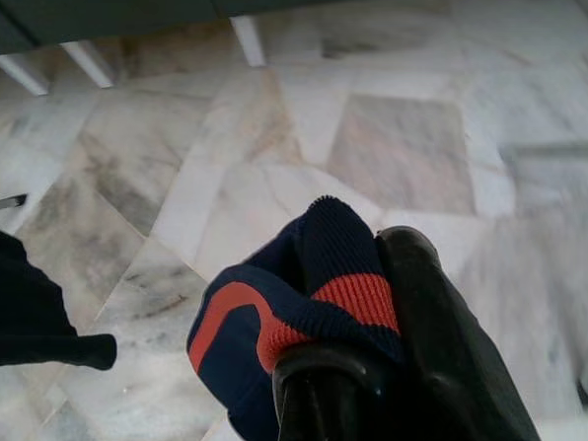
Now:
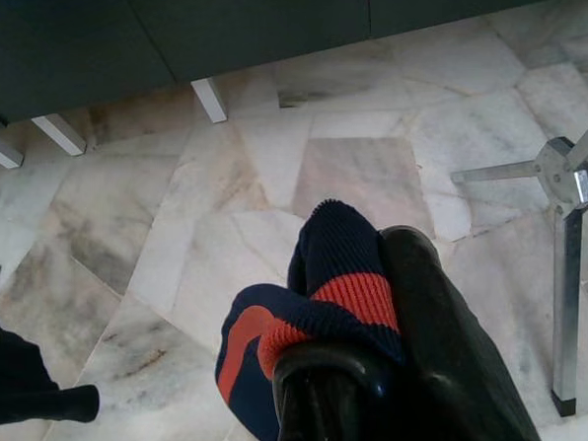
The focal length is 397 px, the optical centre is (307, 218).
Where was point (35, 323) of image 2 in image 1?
[59, 254]
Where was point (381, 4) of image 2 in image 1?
out of view
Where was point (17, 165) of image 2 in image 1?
[45, 92]
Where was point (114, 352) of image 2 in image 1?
[136, 292]
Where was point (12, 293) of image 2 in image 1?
[37, 222]
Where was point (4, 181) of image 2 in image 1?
[32, 107]
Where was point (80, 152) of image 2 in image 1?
[110, 85]
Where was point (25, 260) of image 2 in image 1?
[50, 191]
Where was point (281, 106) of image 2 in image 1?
[324, 55]
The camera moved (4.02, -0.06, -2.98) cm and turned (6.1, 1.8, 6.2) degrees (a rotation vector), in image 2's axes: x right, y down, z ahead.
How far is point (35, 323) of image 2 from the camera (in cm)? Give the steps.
Same point in image 1: (59, 254)
Lens distortion: small
With the camera's turn undone = (59, 254) rotated by (-6.1, -1.8, -6.2) degrees = (44, 327)
Parallax in x = 44 - 35 = 9 px, too small to triangulate
Estimated depth ≈ 85.1 cm
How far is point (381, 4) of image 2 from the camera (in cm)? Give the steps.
Same point in image 1: out of view, so can't triangulate
Estimated depth ≈ 67.3 cm
